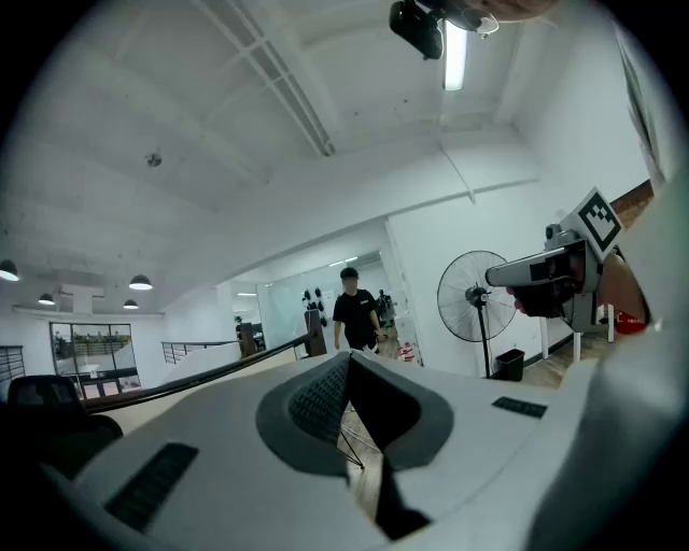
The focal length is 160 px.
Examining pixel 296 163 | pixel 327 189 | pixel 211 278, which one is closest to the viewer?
pixel 327 189

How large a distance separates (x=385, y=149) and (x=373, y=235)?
211.2 centimetres

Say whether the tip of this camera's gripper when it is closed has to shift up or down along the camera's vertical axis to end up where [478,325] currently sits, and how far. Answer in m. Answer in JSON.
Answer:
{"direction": "down", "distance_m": 0.433}

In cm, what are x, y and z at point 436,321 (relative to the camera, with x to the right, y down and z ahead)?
(97.4, 51.6, 158.9)

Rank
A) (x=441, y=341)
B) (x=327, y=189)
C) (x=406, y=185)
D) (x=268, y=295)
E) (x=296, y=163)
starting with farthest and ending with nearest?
(x=268, y=295)
(x=296, y=163)
(x=327, y=189)
(x=406, y=185)
(x=441, y=341)

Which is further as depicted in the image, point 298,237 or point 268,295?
point 268,295

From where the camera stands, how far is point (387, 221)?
1904mm

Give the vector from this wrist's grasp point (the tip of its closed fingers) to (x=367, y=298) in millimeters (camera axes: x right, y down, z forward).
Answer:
(245, 245, 1798)

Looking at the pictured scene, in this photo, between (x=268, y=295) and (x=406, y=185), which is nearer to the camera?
(x=406, y=185)

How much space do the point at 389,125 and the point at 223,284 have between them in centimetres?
438.6

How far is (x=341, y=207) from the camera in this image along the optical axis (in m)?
1.956

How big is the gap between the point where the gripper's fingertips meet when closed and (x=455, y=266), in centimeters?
157.5

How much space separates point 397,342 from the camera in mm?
3921

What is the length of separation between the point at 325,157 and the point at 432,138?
1.561 metres

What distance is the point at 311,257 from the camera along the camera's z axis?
4263mm

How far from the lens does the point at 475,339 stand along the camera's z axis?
120.5cm

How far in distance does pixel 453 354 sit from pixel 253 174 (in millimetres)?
3746

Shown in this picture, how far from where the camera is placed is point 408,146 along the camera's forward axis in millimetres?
1781

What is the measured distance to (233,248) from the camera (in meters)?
2.570

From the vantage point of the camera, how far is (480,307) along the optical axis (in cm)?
121.4

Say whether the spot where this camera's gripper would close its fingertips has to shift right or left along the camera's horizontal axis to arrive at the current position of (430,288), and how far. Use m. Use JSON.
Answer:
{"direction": "right", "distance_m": 0.893}

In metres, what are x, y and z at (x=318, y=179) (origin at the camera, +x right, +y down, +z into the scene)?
(-0.404, -1.358, 2.122)

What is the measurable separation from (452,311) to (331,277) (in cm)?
311.3

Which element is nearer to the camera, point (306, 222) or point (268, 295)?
point (306, 222)

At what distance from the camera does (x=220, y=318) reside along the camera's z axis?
9.816 ft

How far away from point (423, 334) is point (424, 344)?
127mm

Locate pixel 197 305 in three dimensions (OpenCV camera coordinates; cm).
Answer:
(-390.4, 82.8, 335.1)
